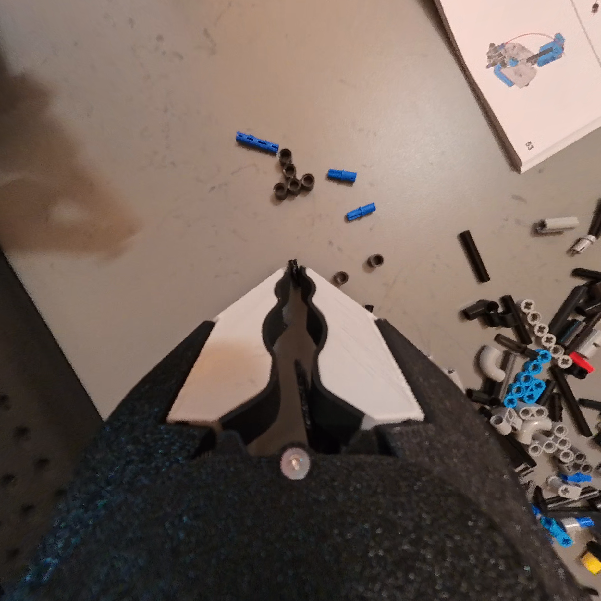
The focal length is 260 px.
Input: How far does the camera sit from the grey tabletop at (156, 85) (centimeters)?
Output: 14.5 centimeters
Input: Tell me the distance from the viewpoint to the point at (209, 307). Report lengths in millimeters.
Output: 160 millimeters
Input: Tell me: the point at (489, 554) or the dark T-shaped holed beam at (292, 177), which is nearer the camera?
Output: the point at (489, 554)
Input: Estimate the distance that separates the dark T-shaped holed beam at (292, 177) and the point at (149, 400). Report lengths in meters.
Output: 0.124 meters
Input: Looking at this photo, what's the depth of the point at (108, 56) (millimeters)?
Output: 143 millimeters
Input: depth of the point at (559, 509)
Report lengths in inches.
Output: 6.4 inches
